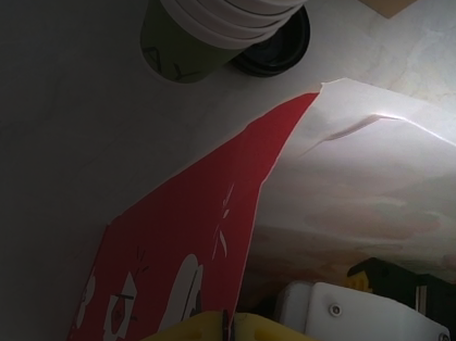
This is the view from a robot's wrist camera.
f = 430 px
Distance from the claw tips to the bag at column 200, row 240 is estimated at 3 centimetres.
